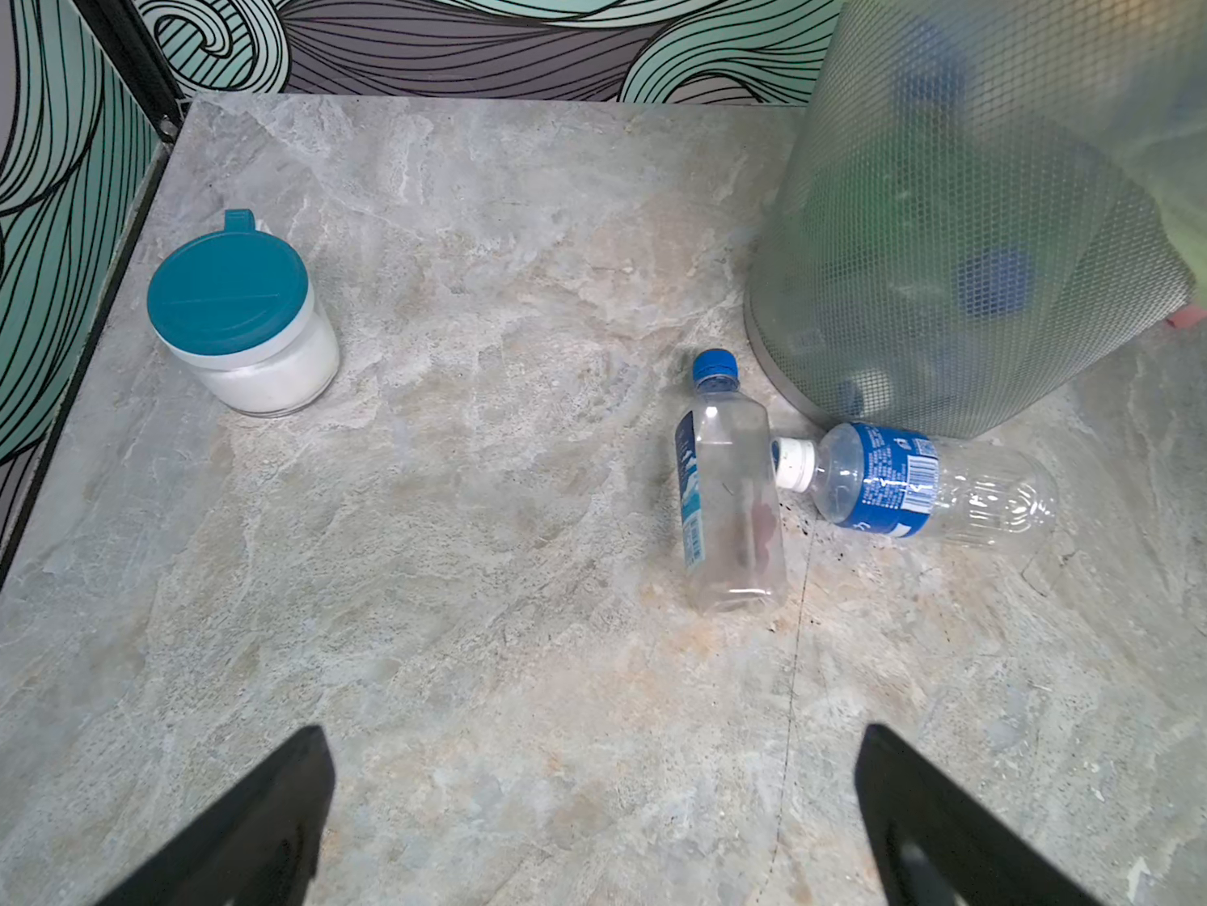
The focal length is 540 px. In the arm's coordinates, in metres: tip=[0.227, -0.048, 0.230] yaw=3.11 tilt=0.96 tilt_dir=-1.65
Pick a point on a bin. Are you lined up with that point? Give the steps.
Bin: pixel (964, 212)
Where the gripper would land if it went straight down: (563, 751)
Gap right in the picture ~ 0.176 m
Gap up in the picture ~ 0.201 m
Picture right, in the arm's axes = (cos(yaw), sin(yaw)) = (cos(3.11), sin(3.11)) = (-1.000, 0.032)
Picture up, in the arm's axes = (-sin(yaw), cos(yaw)) = (-0.032, -1.000)
Move = gap right * picture right + gap up * picture up = 0.176 * (-1.000, 0.032) + 0.201 * (-0.032, -1.000) = (-0.182, -0.195) m
Goal = tip + move = (0.227, -0.048) + (-0.182, -0.195) = (0.045, -0.243) m
Length of the move = sqrt((-0.182)**2 + (-0.195)**2) = 0.267 m
Lined up (within 0.02 m)? 0.267 >= 0.02, so no
